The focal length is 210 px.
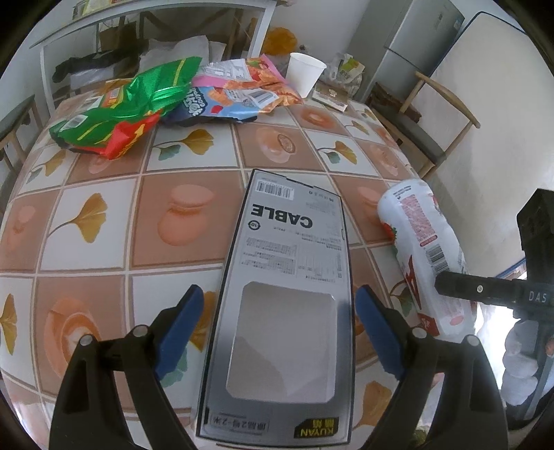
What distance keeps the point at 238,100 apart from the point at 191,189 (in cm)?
15.5

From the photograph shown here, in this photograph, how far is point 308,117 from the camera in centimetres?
31.3

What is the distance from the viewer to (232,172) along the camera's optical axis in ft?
0.641

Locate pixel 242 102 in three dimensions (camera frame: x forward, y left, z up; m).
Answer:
(0.240, 0.045, 0.171)

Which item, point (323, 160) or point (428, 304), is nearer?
point (428, 304)

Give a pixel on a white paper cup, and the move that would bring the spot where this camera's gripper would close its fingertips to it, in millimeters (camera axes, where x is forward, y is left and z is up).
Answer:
[305,74], offset (182, -53, 328)

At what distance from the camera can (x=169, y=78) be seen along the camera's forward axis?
175 millimetres

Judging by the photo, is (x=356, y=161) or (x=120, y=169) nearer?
(x=120, y=169)

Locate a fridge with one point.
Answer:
(415,37)

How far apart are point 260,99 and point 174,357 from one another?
29.0cm

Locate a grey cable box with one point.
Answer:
(291, 277)

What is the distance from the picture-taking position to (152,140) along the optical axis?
0.636 feet

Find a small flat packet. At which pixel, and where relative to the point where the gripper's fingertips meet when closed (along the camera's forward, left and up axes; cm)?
(329, 95), offset (22.6, -10.7, 31.4)

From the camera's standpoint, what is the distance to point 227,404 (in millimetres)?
77

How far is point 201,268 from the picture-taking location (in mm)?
139

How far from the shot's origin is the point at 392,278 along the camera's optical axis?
7.03 inches

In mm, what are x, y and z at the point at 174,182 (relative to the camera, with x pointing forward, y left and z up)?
(172, 92, 45)

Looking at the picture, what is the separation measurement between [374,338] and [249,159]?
0.196 meters

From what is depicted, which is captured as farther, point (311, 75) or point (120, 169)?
point (311, 75)

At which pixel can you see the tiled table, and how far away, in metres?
(187,221), 0.155 metres

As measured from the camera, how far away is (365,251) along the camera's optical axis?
187 millimetres

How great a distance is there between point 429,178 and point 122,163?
160.8 cm
